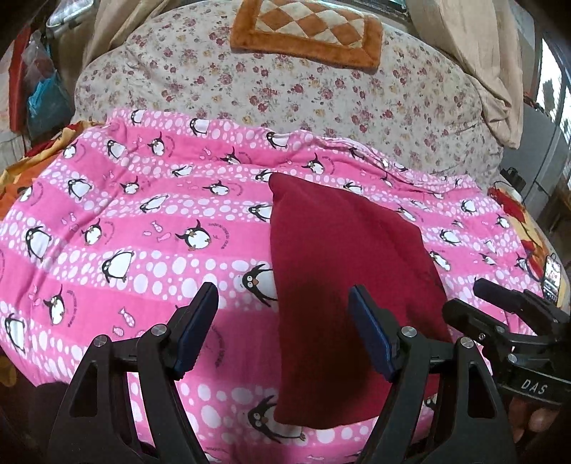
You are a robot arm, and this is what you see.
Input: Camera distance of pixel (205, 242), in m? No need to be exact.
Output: 0.27 m.
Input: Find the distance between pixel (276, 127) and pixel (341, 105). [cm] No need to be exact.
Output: 18 cm.
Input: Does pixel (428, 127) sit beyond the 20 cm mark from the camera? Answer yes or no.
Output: Yes.
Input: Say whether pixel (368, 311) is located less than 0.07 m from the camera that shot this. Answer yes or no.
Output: No.
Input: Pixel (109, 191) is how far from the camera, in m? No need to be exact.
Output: 0.33 m.
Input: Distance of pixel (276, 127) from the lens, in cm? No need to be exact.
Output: 47 cm.
